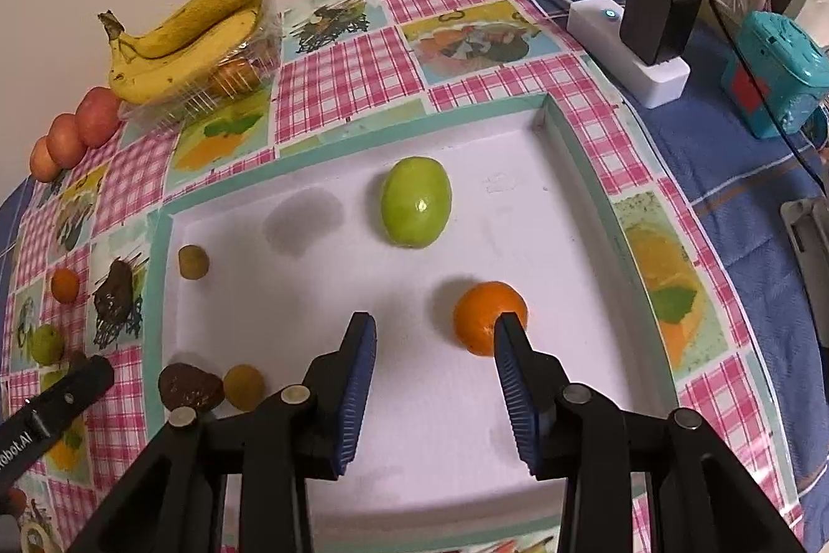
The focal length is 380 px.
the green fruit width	1.5 in
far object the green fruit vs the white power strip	the white power strip
